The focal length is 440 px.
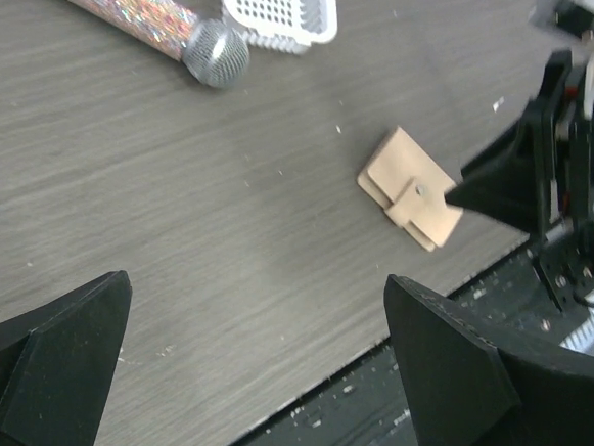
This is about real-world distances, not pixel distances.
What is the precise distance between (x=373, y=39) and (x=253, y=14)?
0.138 m

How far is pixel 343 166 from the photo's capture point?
1.373ft

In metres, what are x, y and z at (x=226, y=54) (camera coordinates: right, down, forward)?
(-0.054, -0.128, 0.333)

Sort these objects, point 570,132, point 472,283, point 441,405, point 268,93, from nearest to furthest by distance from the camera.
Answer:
point 441,405 < point 570,132 < point 268,93 < point 472,283

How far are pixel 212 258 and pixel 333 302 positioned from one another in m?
0.114

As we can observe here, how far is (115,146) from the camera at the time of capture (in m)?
0.327

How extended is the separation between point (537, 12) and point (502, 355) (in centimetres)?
23.6

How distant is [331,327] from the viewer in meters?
0.378

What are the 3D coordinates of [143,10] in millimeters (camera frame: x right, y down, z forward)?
(-114, -158, 319)

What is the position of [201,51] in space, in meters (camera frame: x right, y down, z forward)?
(-0.072, -0.130, 0.330)

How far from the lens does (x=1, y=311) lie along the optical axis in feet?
0.895

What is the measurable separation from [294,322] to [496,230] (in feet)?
0.857

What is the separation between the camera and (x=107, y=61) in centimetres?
33.8

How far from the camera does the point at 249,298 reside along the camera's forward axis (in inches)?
13.83

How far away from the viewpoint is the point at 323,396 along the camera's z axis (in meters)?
0.362

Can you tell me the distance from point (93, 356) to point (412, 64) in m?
0.464

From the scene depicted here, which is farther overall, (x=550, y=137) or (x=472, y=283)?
(x=472, y=283)

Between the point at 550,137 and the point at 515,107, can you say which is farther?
the point at 515,107

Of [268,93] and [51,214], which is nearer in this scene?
[51,214]

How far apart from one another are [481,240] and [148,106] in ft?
1.168

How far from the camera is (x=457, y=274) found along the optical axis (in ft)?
1.488

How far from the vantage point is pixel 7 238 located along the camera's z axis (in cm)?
28.3

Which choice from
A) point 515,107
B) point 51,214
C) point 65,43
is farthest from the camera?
point 515,107
